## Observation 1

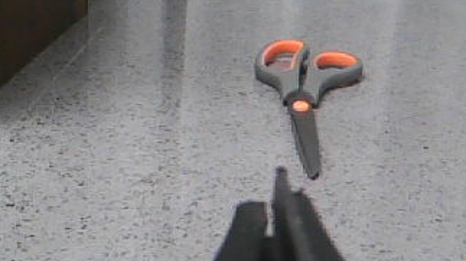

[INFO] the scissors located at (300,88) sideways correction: 2 centimeters right.
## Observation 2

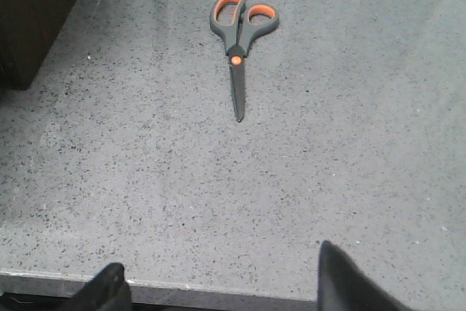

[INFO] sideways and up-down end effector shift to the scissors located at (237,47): 1 centimeter right and 6 centimeters up.
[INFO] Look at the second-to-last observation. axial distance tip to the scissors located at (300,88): 34 centimeters.
